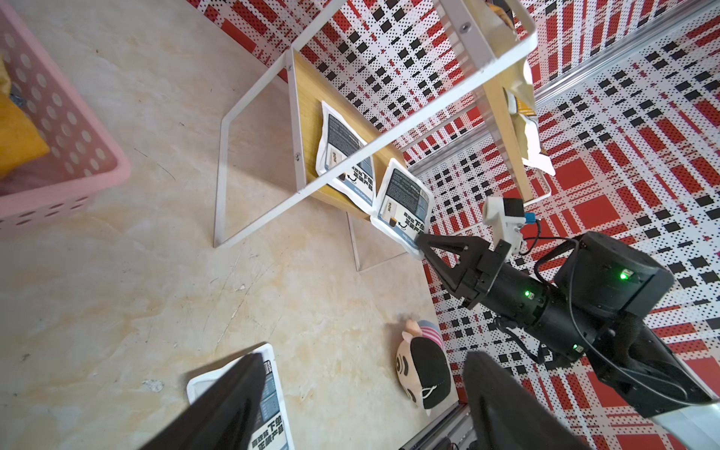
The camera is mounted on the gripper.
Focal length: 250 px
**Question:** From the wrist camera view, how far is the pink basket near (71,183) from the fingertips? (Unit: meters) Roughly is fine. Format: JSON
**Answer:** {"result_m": 0.22}

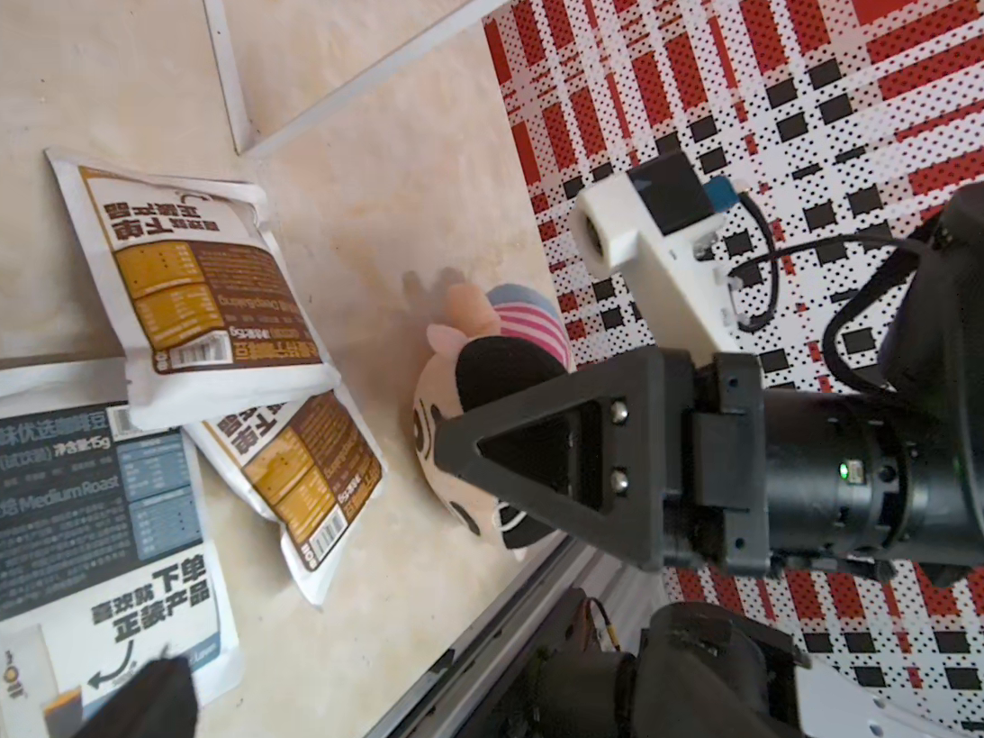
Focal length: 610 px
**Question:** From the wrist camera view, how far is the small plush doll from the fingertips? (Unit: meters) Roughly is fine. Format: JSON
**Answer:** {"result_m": 0.25}

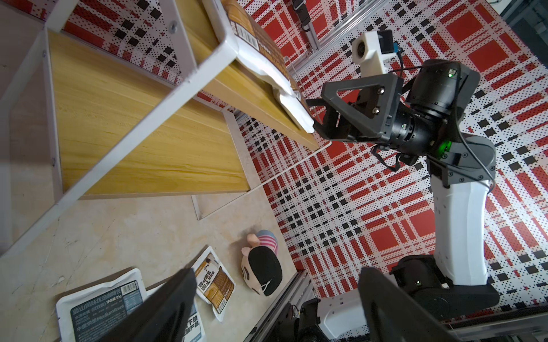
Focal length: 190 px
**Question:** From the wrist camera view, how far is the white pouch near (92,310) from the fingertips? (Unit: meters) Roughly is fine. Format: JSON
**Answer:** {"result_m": 0.32}

